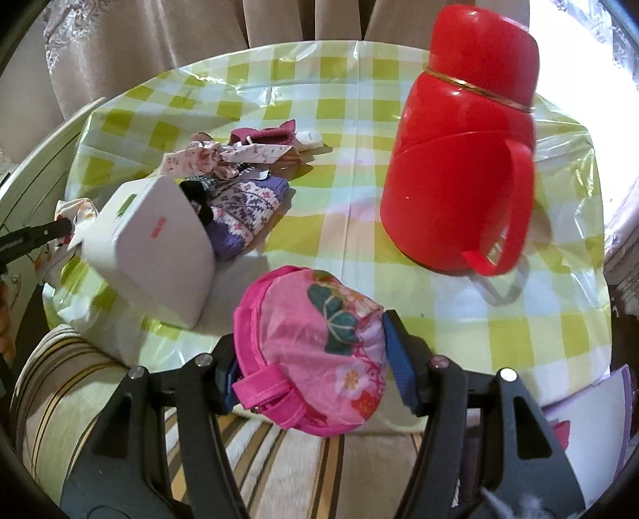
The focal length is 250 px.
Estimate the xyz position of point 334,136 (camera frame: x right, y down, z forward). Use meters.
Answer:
(0.020, -0.197, 0.398)

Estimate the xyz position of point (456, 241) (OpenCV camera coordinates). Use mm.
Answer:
(110, -6, 183)

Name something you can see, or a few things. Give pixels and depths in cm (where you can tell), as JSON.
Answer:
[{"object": "striped cushion", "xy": [72, 383]}, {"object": "white basket", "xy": [156, 240], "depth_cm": 14.0}, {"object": "round pink floral pouch", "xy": [316, 343], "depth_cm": 8.7}, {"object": "purple knit sock", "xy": [248, 212], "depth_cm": 24.7}, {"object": "green checked tablecloth", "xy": [359, 120], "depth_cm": 42.6}, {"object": "floral strip", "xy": [208, 160], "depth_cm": 24.2}]

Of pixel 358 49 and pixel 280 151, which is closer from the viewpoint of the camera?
pixel 280 151

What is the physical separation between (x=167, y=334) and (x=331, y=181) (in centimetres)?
26.1

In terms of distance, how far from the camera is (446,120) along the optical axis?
0.133 metres

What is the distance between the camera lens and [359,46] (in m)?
0.391

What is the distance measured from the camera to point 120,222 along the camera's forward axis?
0.115 m

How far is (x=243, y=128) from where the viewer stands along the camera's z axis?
32.3 cm

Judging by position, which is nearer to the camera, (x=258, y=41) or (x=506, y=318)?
(x=506, y=318)

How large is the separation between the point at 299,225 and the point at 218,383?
207 millimetres

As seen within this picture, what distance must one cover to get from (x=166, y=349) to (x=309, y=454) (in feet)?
0.498

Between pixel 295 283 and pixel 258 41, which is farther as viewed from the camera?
pixel 258 41

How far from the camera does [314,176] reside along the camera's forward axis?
320 millimetres

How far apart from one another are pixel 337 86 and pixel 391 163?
348 millimetres

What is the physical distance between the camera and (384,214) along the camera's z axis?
0.243 meters

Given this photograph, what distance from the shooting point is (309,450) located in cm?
12.4

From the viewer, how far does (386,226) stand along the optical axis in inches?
9.50
